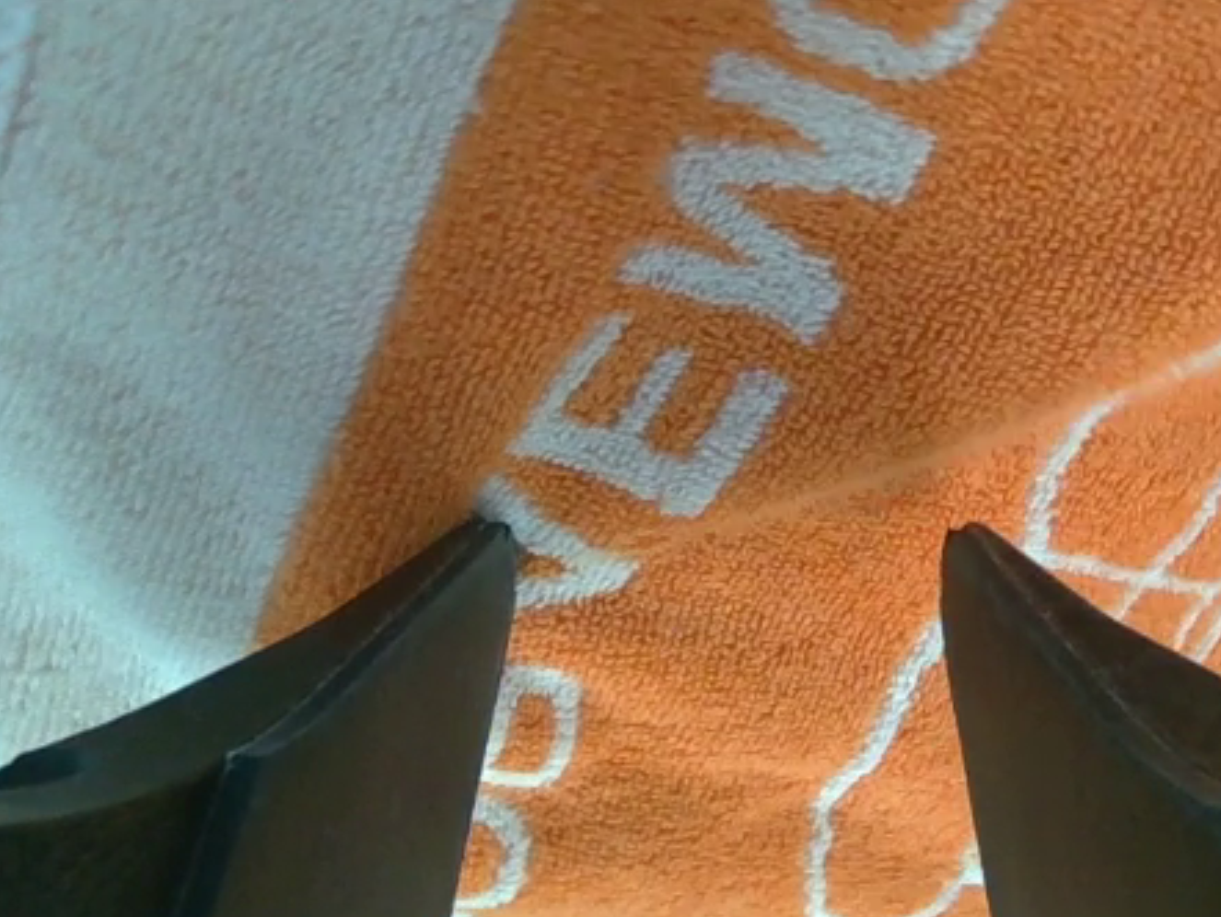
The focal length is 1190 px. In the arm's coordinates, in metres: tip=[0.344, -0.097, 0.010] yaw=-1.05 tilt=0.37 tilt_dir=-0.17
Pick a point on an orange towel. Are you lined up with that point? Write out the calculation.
Orange towel: at (1139, 136)
Where the gripper would land: (716, 529)
Gap right in the image ≈ 0.051 m
Gap up in the image ≈ 0.048 m
Image right, in the arm's axes = (cos(yaw), sin(yaw)) = (cos(-1.05), sin(-1.05)) = (0.498, -0.867)
Image up, in the arm's axes = (-sin(yaw), cos(yaw)) = (0.867, 0.498)
Move = gap right × image right + gap up × image up = 0.051 × (0.498, -0.867) + 0.048 × (0.867, 0.498) = (0.067, -0.020) m
New position = tip + move = (0.344, -0.097) + (0.067, -0.020) = (0.411, -0.117) m
Length of the move = √(0.067² + (-0.020)²) = 0.070 m
Lined up (within 0.02 m)? 0.070 ≥ 0.02, so no
